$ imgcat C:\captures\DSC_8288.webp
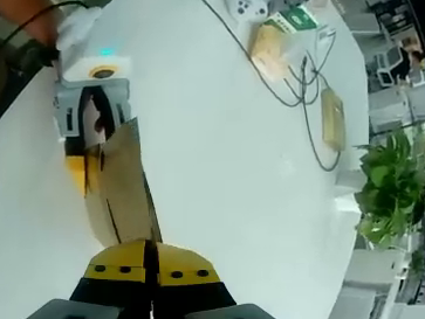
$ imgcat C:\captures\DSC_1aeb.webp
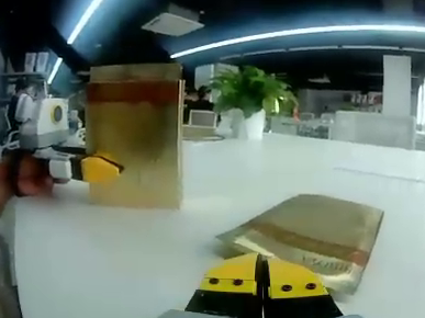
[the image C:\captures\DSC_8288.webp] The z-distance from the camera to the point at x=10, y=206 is 24.2 centimeters.
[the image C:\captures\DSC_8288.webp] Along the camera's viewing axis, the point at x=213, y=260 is 44.3 centimeters out.
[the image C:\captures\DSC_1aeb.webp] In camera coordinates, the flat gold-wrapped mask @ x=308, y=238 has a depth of 18.4 centimeters.
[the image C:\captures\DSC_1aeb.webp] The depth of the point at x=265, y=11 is 345.8 centimeters.
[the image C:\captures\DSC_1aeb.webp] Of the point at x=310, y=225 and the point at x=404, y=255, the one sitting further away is the point at x=310, y=225.
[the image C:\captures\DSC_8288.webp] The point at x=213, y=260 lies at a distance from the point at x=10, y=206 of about 35.1 centimeters.
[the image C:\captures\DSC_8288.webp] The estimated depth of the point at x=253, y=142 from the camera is 52.9 centimeters.
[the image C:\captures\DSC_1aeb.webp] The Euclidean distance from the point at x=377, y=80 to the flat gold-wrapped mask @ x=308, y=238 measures 680.3 centimeters.
